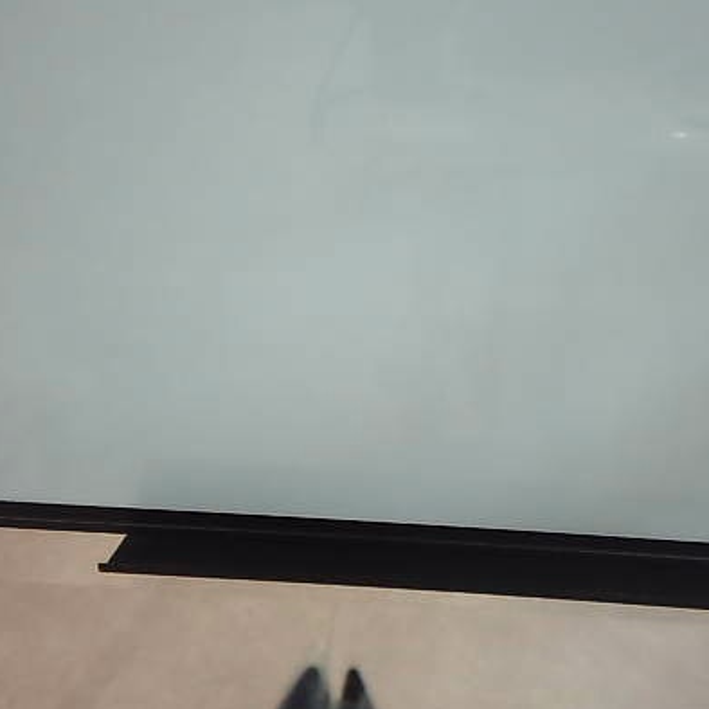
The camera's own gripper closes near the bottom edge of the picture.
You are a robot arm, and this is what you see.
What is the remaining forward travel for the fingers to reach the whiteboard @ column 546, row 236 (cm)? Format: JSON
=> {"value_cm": 38.3}
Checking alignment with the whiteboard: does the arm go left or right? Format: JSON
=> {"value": "right"}
